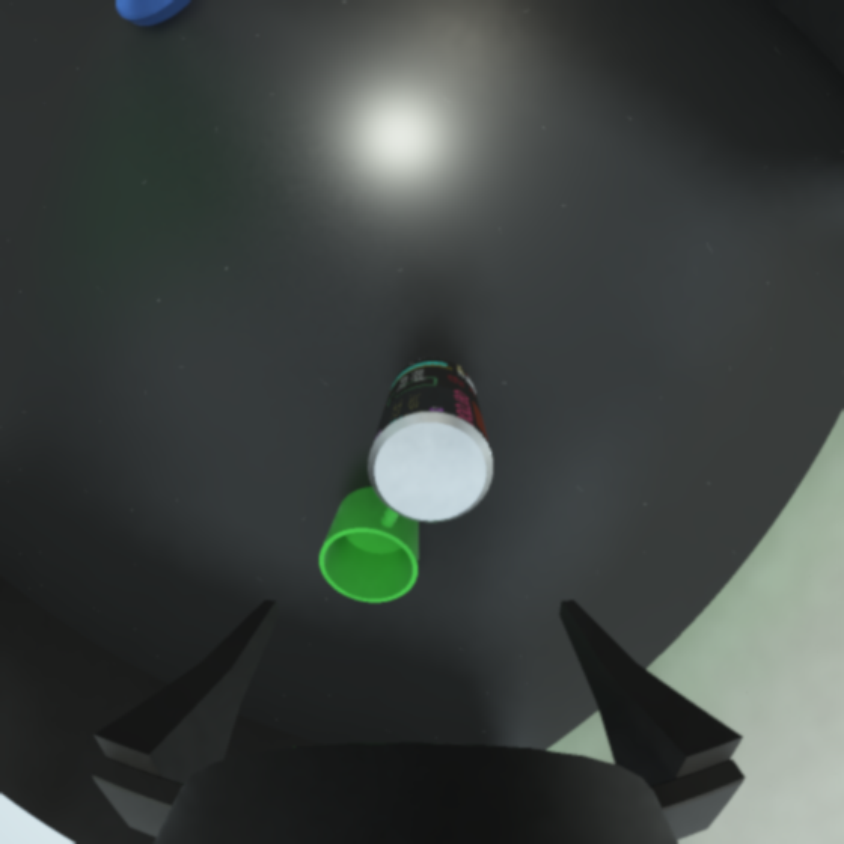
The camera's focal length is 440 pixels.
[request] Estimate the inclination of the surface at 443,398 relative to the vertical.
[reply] 0 degrees
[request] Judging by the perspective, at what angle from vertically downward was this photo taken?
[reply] 22 degrees
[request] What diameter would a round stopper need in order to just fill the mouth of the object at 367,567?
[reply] 2.8 inches
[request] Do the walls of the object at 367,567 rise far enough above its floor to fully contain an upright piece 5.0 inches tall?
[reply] no
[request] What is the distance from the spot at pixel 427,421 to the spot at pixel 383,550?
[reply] 8.5 inches
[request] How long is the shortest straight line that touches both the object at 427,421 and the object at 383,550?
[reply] 0.7 inches
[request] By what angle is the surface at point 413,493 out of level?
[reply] 0 degrees
